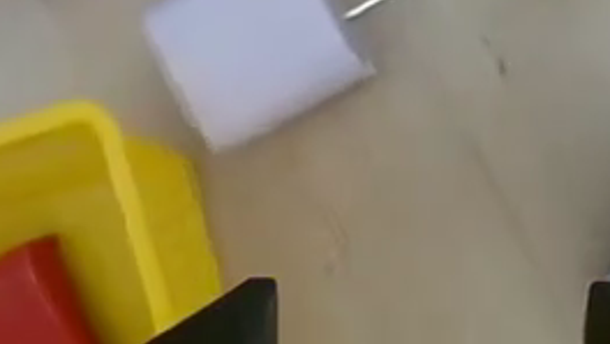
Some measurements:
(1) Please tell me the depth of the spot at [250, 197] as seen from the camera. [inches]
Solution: 8.5 in
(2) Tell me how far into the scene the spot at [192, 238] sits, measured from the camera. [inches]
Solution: 7.8 in
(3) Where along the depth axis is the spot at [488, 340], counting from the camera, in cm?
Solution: 20.3 cm
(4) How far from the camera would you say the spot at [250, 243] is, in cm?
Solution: 21.8 cm
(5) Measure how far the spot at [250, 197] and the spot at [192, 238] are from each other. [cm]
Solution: 2.5 cm
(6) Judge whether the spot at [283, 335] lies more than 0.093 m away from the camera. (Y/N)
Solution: Y
